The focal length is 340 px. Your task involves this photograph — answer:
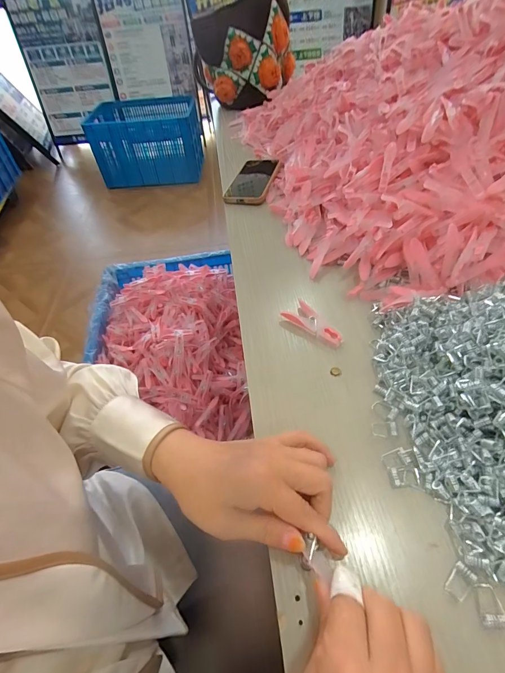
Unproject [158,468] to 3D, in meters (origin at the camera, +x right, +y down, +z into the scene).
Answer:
(-0.075, 0.106, 0.269)

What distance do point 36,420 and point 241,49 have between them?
935mm

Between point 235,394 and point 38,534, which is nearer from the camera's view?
point 38,534

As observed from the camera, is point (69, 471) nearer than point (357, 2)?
Yes

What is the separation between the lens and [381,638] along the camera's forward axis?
0.564ft

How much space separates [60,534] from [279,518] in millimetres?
148

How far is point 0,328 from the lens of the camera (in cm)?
22.9

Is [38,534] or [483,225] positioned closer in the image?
[38,534]

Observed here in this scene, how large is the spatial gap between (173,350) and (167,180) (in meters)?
2.024

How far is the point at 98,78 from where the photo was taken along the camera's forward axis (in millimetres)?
2195

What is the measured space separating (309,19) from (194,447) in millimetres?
2775

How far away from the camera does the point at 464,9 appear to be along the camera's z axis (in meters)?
0.533

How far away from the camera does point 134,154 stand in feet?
7.452

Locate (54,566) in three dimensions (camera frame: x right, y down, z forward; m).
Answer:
(-0.124, 0.144, 0.210)

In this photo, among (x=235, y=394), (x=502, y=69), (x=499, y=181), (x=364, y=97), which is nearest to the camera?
(x=499, y=181)

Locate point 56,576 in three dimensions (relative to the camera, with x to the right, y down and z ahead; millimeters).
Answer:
(-122, 149, 209)

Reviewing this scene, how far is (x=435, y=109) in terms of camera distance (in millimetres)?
458

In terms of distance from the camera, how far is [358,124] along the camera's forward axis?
1.796 feet

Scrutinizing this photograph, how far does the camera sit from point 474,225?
40.1cm

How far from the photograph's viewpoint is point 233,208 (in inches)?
23.55

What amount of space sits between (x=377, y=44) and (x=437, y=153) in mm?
367

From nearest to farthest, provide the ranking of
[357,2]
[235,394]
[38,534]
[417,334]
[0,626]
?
[0,626] → [38,534] → [417,334] → [235,394] → [357,2]

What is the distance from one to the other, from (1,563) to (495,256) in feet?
1.650
